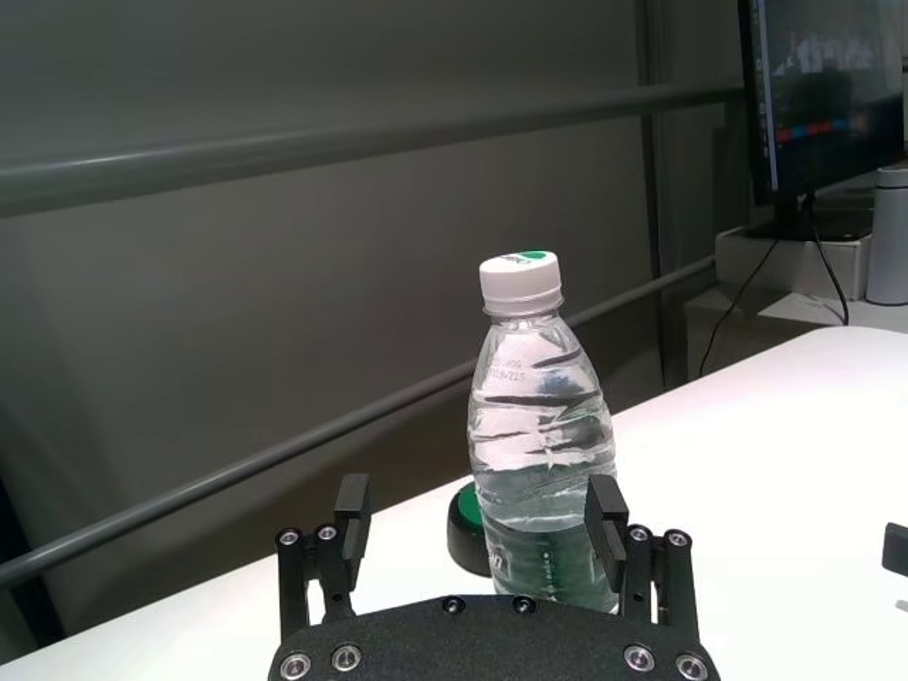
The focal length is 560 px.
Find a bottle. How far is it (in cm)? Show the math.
Pixel: (541, 422)
Opposite edges: (468, 436), (611, 428)
Size in the image = √((611 − 468)² + (436 − 428)²) = 143 px
Real size ≈ 6.1 cm
Distance from the camera = focal length × real size / size in the image = 560 × 6.1 / 143 = 23.9 cm
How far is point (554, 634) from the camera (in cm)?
10.0
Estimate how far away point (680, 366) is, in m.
1.51
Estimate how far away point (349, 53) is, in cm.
83.0
